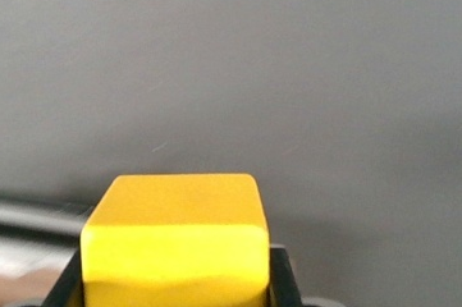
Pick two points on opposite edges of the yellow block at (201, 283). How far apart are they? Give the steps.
True span ~ 4.7 cm
Edges: (85, 283), (268, 283)
Apparent span = 268 - 85 = 183 px
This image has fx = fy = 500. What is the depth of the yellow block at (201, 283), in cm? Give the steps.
Depth = focal length * true span / apparent span = 500 * 4.7 / 183 = 12.8 cm
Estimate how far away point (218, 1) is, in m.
0.475
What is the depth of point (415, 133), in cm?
47.1
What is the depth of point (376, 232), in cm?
49.9
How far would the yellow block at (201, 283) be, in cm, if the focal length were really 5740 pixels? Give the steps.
Depth = focal length * true span / apparent span = 5740 * 4.7 / 183 = 147.4 cm
